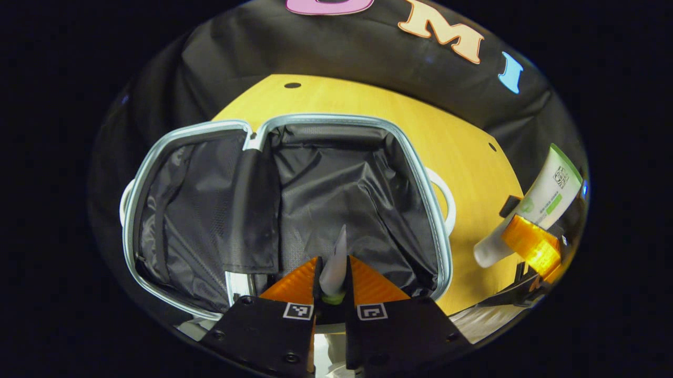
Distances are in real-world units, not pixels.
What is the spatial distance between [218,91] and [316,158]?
0.686 m

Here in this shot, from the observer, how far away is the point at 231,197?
0.152m

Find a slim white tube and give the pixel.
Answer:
[336, 262]

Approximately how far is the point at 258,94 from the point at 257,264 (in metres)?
0.493

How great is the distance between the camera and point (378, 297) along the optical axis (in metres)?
0.076

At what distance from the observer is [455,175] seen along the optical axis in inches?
13.41

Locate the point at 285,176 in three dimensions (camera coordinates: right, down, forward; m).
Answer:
(-0.076, -0.027, 0.238)

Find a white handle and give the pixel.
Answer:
(447,197)

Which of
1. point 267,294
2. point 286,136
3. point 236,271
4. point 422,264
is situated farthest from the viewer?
point 286,136

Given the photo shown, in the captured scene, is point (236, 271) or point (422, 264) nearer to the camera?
point (236, 271)

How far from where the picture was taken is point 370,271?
114 mm

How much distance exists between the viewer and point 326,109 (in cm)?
36.6

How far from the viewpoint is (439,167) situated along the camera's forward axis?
341 millimetres

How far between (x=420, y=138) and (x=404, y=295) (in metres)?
0.423

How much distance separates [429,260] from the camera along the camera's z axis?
0.550ft

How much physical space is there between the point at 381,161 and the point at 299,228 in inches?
7.15

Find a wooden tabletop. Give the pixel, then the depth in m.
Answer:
(367, 105), 0.412 m

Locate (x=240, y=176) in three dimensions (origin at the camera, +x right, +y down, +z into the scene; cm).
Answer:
(-10.6, -2.0, 16.2)

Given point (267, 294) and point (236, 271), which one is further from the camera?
point (236, 271)

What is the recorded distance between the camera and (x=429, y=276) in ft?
0.517

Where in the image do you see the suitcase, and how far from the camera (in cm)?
(420, 174), 20.9 cm
